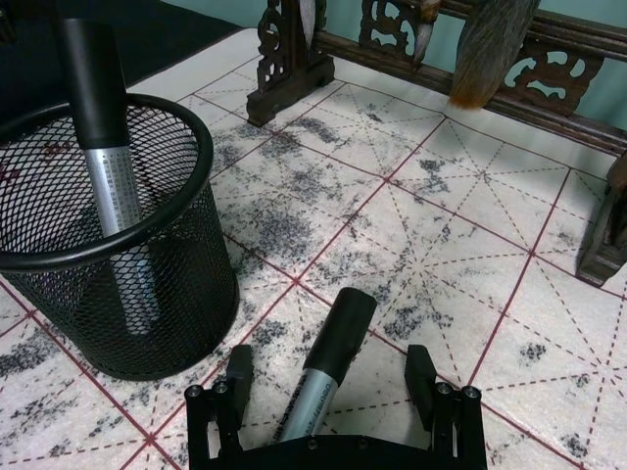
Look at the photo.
what depth is the loose marker @ (315, 393) at
I need it in centimeters.
16.2

the surface at (486, 149) further than 17 cm from cam
Answer yes or no.
yes

Is the surface at (281, 121) at less than 10 cm from the camera? Answer yes or no.
no

What distance is the surface at (333, 328) from the camera at (centimeters)?
17.9

How far off is the surface at (481, 180) from whoever took this picture (centimeters)?
26.5

Estimate depth: the surface at (314, 235). I need it in centimeters.
23.3

Work out how far the surface at (451, 299) is from the camera's viewpoint. I need it in centimeters.
20.6

